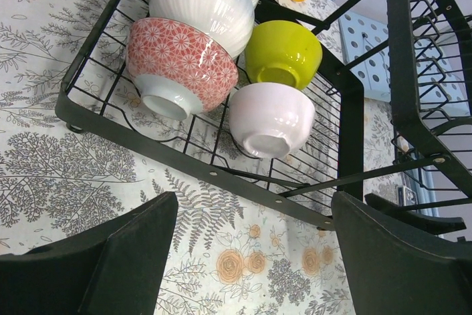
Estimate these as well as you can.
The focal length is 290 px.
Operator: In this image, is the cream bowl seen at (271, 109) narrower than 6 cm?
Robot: no
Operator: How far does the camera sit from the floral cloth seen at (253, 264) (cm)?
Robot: That's 37.3 cm.
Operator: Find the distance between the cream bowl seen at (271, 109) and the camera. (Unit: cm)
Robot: The cream bowl seen at (271, 109) sits about 31.7 cm away.
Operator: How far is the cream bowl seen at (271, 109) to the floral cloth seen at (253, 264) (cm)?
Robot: Around 20.1 cm, point to point.
